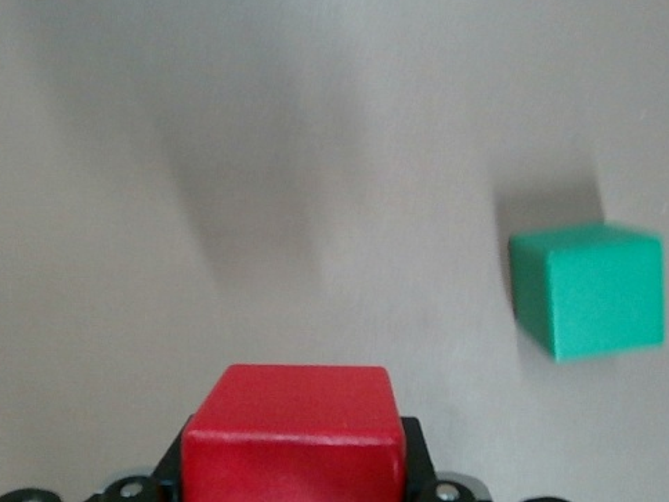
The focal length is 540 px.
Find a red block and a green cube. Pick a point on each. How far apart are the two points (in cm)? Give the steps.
Red block: pixel (295, 448), depth ~ 11.4 cm
Green cube: pixel (589, 280), depth ~ 22.3 cm
Offset across the image ~ 11.9 cm
Depth offset = 22.3 - 11.4 = 10.9 cm
Straight-line distance = sqrt(offset across the image**2 + depth offset**2) = sqrt(11.9**2 + 10.9**2) = 16.1 cm
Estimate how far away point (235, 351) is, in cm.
28.4
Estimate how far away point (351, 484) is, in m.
0.115
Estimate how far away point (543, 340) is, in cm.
24.0
